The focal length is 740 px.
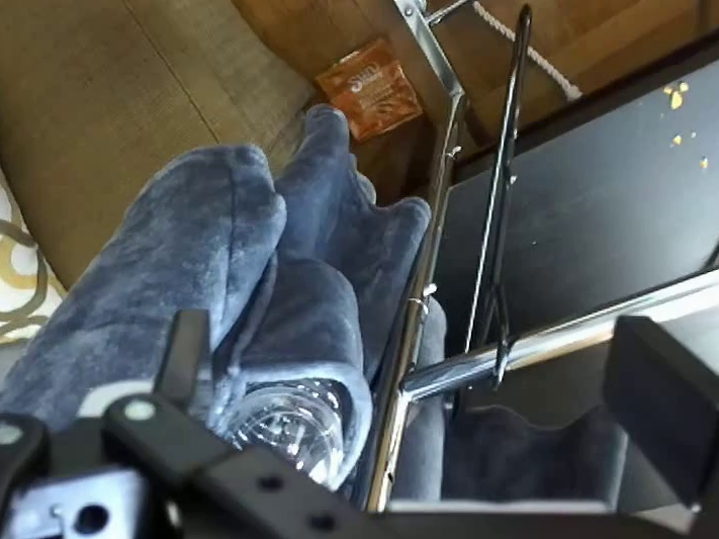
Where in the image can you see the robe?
[152,270]

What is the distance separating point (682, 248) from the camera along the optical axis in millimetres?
894

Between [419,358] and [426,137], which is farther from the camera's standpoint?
[426,137]

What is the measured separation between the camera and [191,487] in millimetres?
91

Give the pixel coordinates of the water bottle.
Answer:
[292,426]

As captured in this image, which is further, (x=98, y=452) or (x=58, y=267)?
(x=58, y=267)

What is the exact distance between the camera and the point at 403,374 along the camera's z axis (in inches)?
21.96

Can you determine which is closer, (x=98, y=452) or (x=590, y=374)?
(x=98, y=452)

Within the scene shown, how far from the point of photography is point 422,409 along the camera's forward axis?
56.5 cm

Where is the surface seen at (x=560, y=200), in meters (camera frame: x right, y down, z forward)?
(0.229, -0.080, 0.890)

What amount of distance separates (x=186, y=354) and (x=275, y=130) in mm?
1053

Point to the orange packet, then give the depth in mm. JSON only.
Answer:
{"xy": [369, 87], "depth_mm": 1288}

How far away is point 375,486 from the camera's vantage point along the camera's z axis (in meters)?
0.46

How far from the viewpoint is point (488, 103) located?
1.27 m

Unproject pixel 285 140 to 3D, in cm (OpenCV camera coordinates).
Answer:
(-11.8, -20.6, 117.1)

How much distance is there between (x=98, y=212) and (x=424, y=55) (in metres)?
0.61

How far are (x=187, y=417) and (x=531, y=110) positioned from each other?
4.076 feet

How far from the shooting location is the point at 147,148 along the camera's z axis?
3.008ft

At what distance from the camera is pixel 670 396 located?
0.470ft

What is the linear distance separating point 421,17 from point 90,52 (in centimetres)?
50.2
